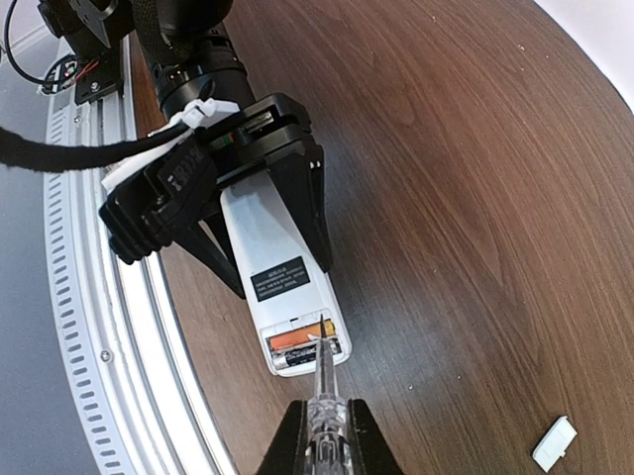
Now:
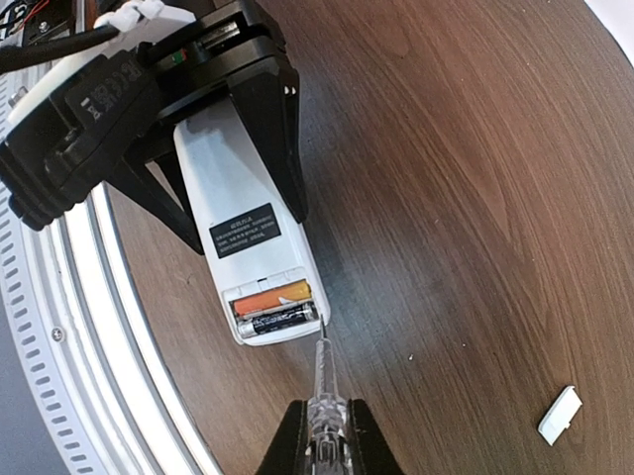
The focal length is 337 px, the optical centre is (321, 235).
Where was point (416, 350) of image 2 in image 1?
[416, 381]
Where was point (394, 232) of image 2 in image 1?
[398, 280]
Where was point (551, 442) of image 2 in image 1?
[546, 469]
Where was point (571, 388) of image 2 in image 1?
[564, 418]
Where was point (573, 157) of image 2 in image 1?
[565, 206]
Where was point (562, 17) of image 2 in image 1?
[559, 70]
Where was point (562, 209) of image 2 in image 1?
[553, 255]
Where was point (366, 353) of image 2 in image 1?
[371, 382]
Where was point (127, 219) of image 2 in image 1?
[173, 264]
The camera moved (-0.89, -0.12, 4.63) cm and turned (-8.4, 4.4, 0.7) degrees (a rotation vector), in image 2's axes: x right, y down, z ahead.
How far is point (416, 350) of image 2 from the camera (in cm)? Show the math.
Match in image 1: (416, 381)
Lens distortion: too large to triangulate
Depth by eye ≈ 21.6 cm
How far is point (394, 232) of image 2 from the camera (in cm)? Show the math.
Match in image 1: (398, 280)
Lens distortion: small
Without the rotation = (398, 280) rotated by (8.4, -4.4, -0.7) degrees = (371, 229)
Parallax in x = 371 - 394 = -23 px
Pixels from centre = 371 - 321 = 50 px
Depth = (focal length × move right - pixels from centre × move ahead) / parallax = (337 × (-0.89) - 50 × 4.63) / (-23) = (-299.93 - 231.5) / (-23) = -531.43 / (-23) = 23.1 cm
